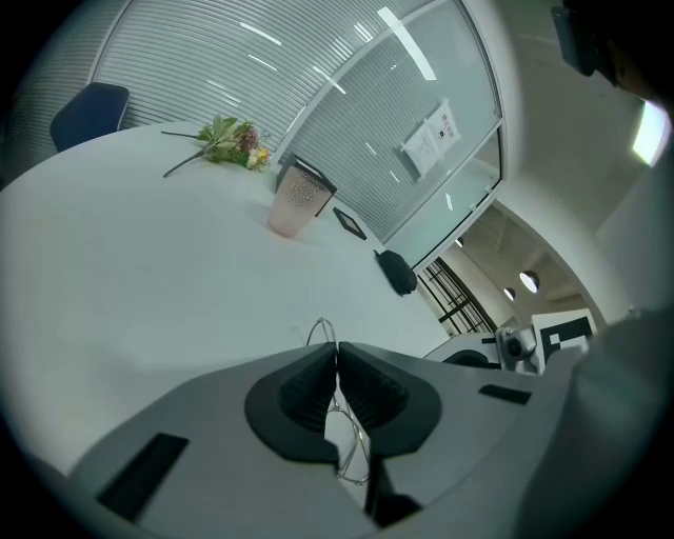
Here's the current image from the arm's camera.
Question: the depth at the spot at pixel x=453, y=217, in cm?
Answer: 159.9

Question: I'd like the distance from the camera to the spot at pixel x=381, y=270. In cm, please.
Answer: 47.0

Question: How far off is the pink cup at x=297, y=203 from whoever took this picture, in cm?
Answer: 21.6

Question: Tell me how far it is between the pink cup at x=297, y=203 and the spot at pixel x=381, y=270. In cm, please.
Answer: 33.5

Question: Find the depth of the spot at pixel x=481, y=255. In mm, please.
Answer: 3675

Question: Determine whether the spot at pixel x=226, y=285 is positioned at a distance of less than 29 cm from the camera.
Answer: Yes

